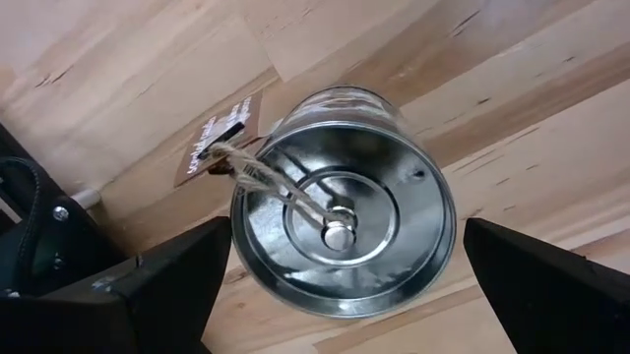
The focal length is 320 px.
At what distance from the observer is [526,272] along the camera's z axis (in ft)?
0.250

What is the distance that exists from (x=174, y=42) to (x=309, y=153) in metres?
0.125

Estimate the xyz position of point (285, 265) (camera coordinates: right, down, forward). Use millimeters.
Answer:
(-11, 30, 113)

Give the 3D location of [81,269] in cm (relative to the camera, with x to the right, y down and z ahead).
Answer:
(-15.2, 5.8, 20.4)

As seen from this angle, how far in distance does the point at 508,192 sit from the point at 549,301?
0.478 feet

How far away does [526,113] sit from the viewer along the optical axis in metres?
0.179

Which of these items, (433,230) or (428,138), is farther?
(428,138)

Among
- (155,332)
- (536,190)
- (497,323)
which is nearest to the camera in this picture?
(155,332)

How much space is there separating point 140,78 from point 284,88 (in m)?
0.084

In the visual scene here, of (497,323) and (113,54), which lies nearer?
(113,54)

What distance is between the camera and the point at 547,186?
7.67 inches

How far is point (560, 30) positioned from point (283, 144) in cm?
16.3

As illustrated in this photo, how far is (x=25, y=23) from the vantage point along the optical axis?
0.174 m

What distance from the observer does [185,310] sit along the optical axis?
0.078m

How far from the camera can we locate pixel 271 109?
7.31 inches

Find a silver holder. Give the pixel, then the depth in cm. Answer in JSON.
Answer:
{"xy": [343, 228], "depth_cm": 10.3}

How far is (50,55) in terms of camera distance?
18.0 centimetres

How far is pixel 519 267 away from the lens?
7.8 cm
